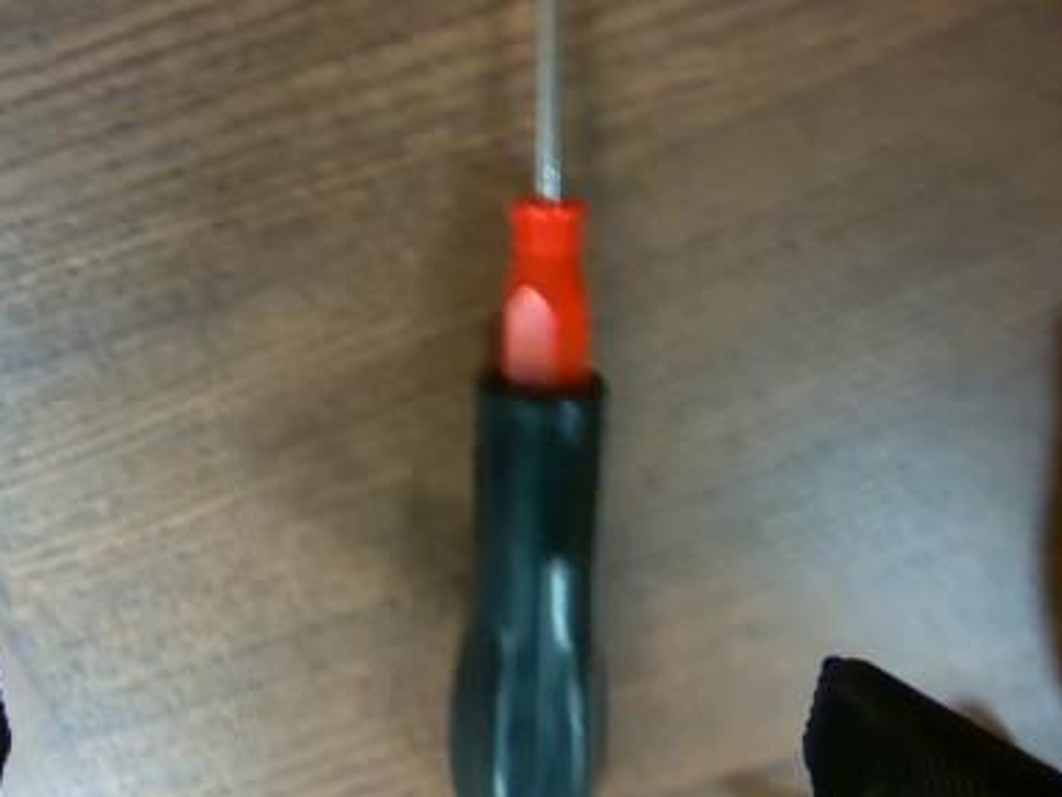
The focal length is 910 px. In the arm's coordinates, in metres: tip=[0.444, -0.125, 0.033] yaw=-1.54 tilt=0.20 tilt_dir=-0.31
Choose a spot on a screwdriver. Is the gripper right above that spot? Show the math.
Screwdriver: at (528, 703)
Where the gripper would land: (385, 525)
Error right in the image ≈ 0.019 m
Error up in the image ≈ -0.020 m
Image right, in the arm's axes = (cos(yaw), sin(yaw)) = (cos(-1.54), sin(-1.54)) = (0.031, -1.000)
Image up, in the arm's axes = (-sin(yaw), cos(yaw)) = (1.000, 0.031)
Move = error right × image right + error up × image up = 0.019 × (0.031, -1.000) + (-0.020) × (1.000, 0.031) = (-0.019, -0.020) m
New position = tip + move = (0.444, -0.125) + (-0.019, -0.020) = (0.425, -0.145) m
Distance to move = √((-0.019)² + (-0.020)²) = 0.028 m
Lined up (within 0.02 m)? 0.028 ≥ 0.02, so no
